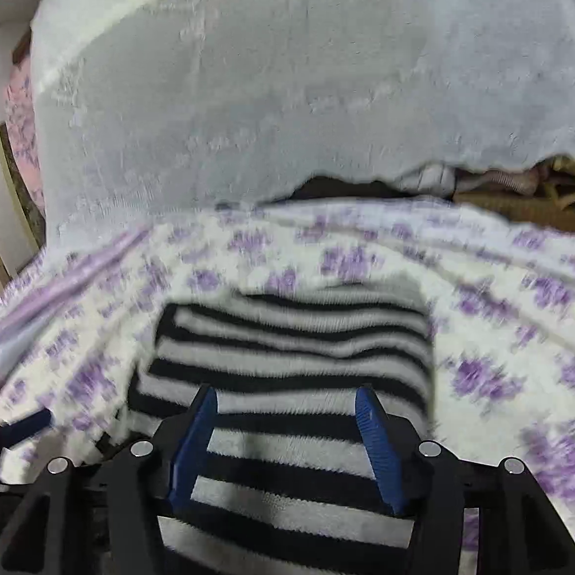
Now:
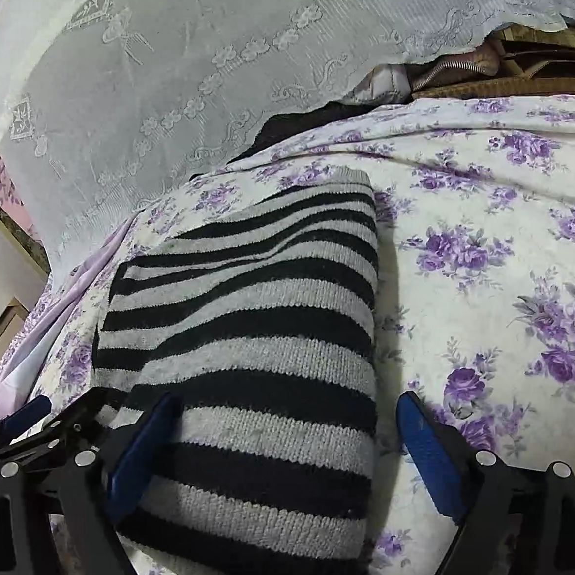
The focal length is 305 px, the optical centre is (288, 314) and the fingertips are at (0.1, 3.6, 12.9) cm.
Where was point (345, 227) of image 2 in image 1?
[412, 350]
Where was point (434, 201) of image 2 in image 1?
[469, 327]
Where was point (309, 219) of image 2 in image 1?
[376, 328]
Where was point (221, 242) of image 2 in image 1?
[283, 318]
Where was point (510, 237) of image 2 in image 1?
[523, 376]
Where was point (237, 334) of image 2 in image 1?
[338, 436]
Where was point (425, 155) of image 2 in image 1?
[467, 278]
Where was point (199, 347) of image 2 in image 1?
[288, 436]
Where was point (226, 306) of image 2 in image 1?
[318, 404]
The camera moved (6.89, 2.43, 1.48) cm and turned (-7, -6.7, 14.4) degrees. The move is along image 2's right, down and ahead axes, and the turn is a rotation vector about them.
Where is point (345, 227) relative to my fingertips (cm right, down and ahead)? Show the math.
In image 1: (412, 350)
Lens distortion: small
With the camera's turn undone = (412, 350) rotated by (7, 6.7, -14.4) degrees = (456, 276)
Shift in x = 456 - 345 = 111 px
Pixels from centre = 456 - 288 = 168 px
Depth = (focal length · move right - pixels from centre · move ahead) / shift = (305 · 6.89 - 168 · 1.48) / 111 = (2101.45 - 248.64) / 111 = 1852.81 / 111 = 16.7 cm
Right of the camera ≈ 3.3 cm
Down from the camera ≈ -5.0 cm
Offset = (right, down, depth) - fingertips = (3.3, -5.0, 16.7) - (0.1, 3.6, 12.9) = (3.2, -8.6, 3.8) cm
Between the fingers? no
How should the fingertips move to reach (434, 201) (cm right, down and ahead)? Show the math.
In image 1: (469, 327)
Lens distortion: too large to triangulate
Depth ≈ 18.8 cm
Right of the camera ≈ 10.4 cm
Down from the camera ≈ -8.0 cm
Offset = (right, down, depth) - fingertips = (10.4, -8.0, 18.8) - (0.1, 3.6, 12.9) = (10.3, -11.6, 5.9) cm
Between the fingers? no
